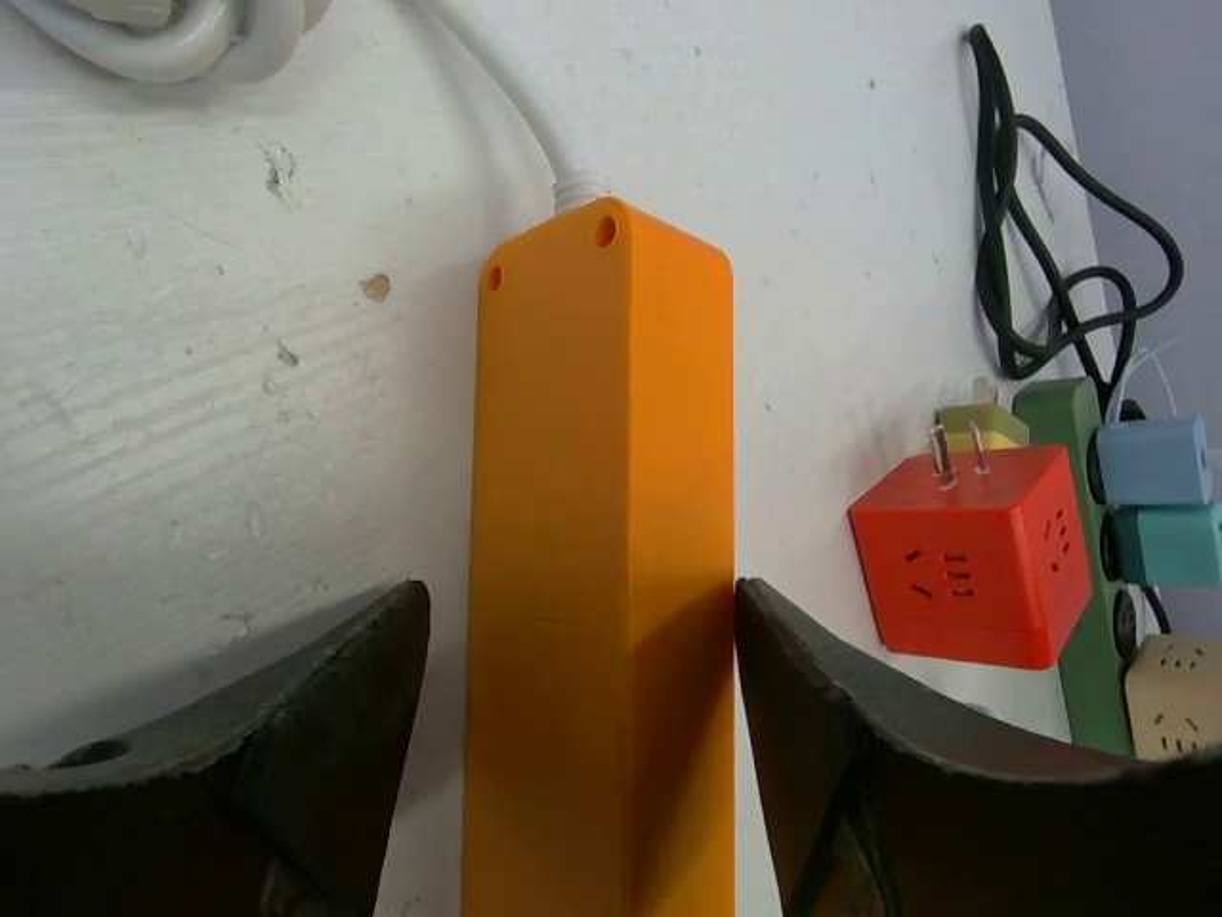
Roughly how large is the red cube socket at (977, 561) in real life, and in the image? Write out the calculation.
Physical size ~ 7.8 cm
Edge pixels: (864, 571), (1085, 553)
Apparent size = sqrt((1085 - 864)**2 + (571 - 553)**2) = 222 px
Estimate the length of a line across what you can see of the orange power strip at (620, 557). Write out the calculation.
Physical size ~ 5.5 cm
Edge pixels: (472, 557), (734, 557)
Apparent size = 734 - 472 = 262 px
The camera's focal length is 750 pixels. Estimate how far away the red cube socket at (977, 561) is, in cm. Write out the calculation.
Depth = focal length * physical size / apparent size = 750 * 7.8 / 222 = 26.4 cm
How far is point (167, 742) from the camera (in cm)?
7.4
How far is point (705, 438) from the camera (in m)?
0.14
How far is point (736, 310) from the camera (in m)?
0.23
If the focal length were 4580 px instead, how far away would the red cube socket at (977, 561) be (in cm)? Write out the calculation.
Depth = focal length * physical size / apparent size = 4580 * 7.8 / 222 = 160.9 cm
